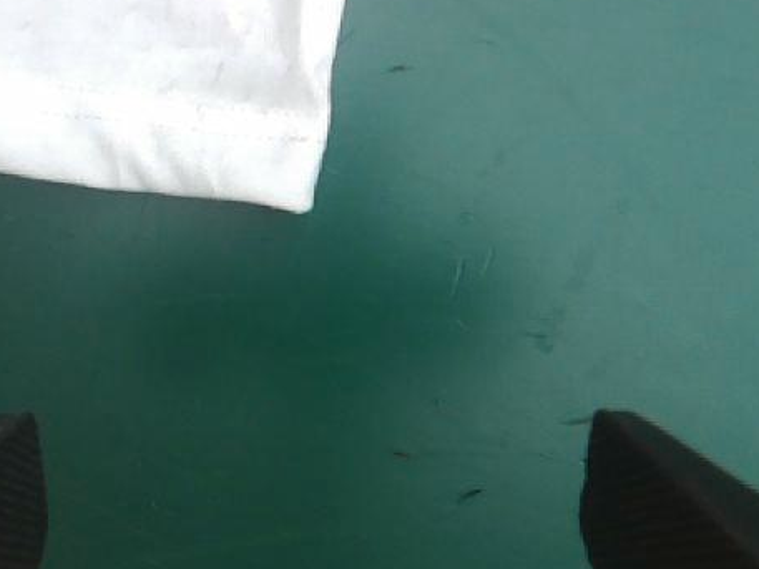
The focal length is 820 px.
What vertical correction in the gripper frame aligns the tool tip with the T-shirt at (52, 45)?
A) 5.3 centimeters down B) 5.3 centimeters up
B
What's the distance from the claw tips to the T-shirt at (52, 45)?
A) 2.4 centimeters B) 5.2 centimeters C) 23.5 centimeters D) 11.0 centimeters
D
